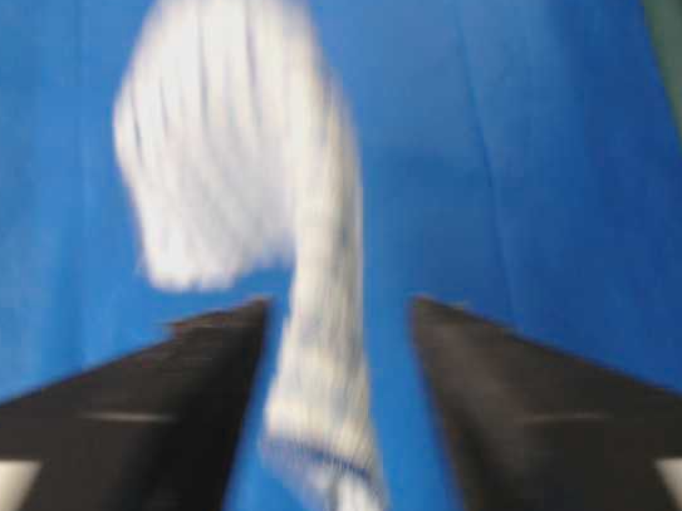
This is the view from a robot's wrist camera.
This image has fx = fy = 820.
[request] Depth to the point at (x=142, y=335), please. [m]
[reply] 0.503 meters
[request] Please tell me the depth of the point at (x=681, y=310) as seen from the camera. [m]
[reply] 0.553 meters
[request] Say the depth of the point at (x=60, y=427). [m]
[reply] 0.085 meters
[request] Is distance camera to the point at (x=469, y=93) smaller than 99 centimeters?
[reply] yep
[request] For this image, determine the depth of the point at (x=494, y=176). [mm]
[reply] 584 millimeters
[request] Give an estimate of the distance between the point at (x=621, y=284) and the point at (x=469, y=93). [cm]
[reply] 17.9 centimeters
